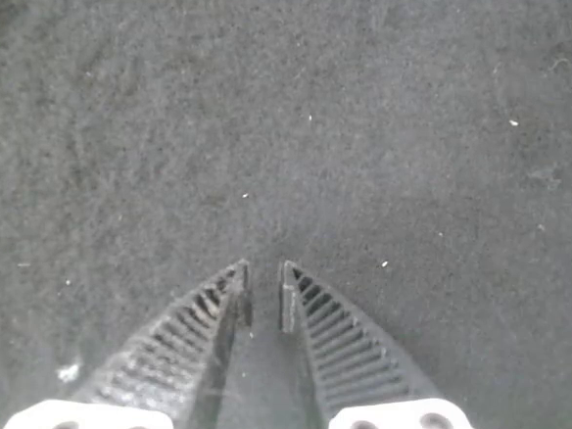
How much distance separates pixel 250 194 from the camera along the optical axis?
14.9 cm

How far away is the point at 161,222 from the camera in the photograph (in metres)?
0.15

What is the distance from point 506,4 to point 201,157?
0.11 meters

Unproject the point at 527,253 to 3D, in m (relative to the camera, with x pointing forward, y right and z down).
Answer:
(0.144, 0.078, 0.012)

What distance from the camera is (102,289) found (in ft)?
0.47

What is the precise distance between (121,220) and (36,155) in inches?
1.48

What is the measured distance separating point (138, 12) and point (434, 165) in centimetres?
11.3

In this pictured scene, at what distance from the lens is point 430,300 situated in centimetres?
14.4

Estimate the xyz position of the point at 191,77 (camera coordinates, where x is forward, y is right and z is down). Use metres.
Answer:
(0.151, -0.032, -0.046)

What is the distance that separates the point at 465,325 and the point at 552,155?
0.202 feet

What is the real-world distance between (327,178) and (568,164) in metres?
0.08

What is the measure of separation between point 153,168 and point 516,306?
0.13m

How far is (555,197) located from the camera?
0.472ft

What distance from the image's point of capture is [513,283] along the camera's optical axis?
0.14m

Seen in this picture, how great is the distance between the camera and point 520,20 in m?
0.14

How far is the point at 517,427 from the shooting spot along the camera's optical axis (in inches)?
5.63

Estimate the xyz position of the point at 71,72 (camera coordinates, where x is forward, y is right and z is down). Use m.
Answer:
(0.154, -0.074, -0.049)

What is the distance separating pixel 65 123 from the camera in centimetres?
15.4
